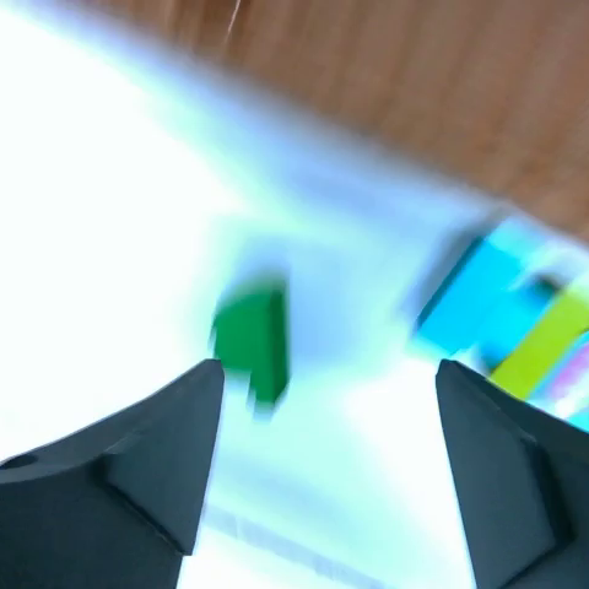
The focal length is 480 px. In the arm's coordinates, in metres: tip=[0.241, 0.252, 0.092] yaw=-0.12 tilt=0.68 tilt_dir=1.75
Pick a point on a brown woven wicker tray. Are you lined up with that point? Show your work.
Brown woven wicker tray: pixel (576, 109)
Spot straight below the gripper: (379, 300)
Offset right in the picture ≈ 0.085 m
Offset up in the picture ≈ 0.089 m
Picture right, in the arm's axes = (cos(yaw), sin(yaw)) = (cos(-0.12), sin(-0.12)) = (0.993, -0.120)
Picture up, in the arm's axes = (-sin(yaw), cos(yaw)) = (0.120, 0.993)
Move = offset right × picture right + offset up × picture up = 0.085 × (0.993, -0.120) + 0.089 × (0.120, 0.993) = (0.095, 0.078) m
Target = tip + move = (0.241, 0.252) + (0.095, 0.078) = (0.336, 0.330) m
Length of the move = √(0.095² + 0.078²) = 0.123 m
Lined up (within 0.02 m)? 0.123 ≥ 0.02, so no
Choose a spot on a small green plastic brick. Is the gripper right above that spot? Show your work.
Small green plastic brick: pixel (250, 328)
Spot straight below the gripper: (379, 300)
Offset right in the picture ≈ -0.059 m
Offset up in the picture ≈ -0.009 m
Picture right, in the arm's axes = (cos(yaw), sin(yaw)) = (cos(-0.12), sin(-0.12)) = (0.993, -0.120)
Picture up, in the arm's axes = (-sin(yaw), cos(yaw)) = (0.120, 0.993)
Move = offset right × picture right + offset up × picture up = -0.059 × (0.993, -0.120) + (-0.009) × (0.120, 0.993) = (-0.060, -0.002) m
Target = tip + move = (0.241, 0.252) + (-0.060, -0.002) = (0.181, 0.250) m
Length of the move = √((-0.060)² + (-0.002)²) = 0.060 m
Lined up (within 0.02 m)? 0.060 ≥ 0.02, so no
